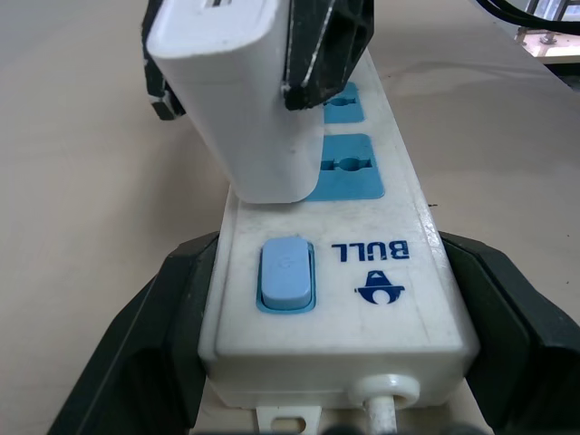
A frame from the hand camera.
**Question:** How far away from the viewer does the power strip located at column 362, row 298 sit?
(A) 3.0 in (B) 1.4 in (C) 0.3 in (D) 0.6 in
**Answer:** (A) 3.0 in

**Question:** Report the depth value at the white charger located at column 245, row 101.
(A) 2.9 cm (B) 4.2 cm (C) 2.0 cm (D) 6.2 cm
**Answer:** (D) 6.2 cm

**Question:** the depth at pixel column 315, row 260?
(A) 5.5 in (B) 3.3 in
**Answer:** (B) 3.3 in

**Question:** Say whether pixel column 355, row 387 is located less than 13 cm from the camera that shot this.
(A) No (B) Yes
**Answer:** (B) Yes

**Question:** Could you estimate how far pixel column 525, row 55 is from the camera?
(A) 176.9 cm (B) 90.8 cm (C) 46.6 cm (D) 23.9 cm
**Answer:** (D) 23.9 cm

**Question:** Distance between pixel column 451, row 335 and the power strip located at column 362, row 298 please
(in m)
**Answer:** 0.019 m

